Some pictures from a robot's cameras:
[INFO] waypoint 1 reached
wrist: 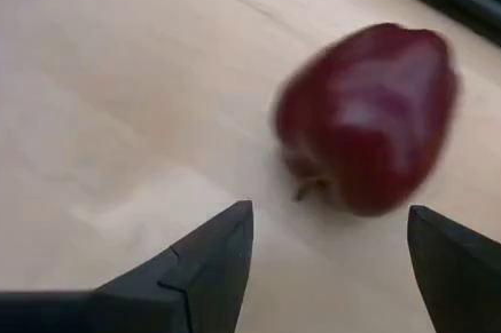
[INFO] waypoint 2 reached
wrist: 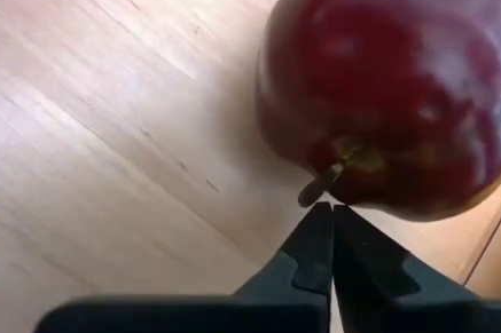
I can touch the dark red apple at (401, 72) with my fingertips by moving 0.010 m to the right, 0.044 m up and 0.017 m back.
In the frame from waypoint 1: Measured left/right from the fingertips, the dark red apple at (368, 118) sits 0.012 m to the right.
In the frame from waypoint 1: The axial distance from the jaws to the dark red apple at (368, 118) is 0.030 m.
